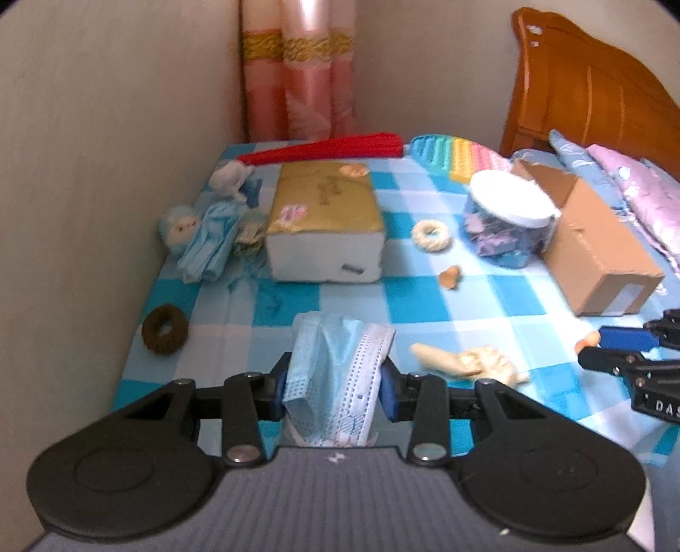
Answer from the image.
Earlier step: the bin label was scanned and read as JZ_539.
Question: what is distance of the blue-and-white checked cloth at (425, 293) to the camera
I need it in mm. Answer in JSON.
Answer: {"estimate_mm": 281}

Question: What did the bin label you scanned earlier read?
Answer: JZ_539

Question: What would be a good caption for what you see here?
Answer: A robot gripper holds a face mask above a cluttered table in a bedroom.

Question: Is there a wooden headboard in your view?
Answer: Yes, at the upper right.

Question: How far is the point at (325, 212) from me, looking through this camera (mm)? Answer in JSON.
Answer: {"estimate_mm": 256}

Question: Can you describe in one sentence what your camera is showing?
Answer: My gripper is holding a light-blue face mask over a table with a blue-and-white checked cloth, which has a gold-topped box, a cardboard box, a white-lidded tub and other small items on it, with a bed behind to the right.

